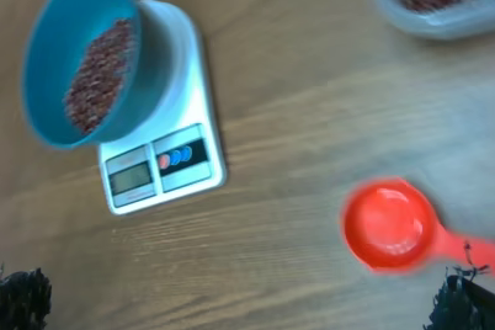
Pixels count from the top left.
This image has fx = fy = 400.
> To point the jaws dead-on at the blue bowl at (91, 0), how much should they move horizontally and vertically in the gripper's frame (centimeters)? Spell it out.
Sixteen centimetres to the left / four centimetres up
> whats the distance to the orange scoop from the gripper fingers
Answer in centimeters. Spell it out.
Twenty-two centimetres
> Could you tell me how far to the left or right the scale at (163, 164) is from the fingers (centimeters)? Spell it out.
Nine centimetres to the left
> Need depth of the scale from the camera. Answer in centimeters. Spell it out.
Forty-one centimetres
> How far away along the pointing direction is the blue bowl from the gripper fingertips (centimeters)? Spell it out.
Thirty-six centimetres
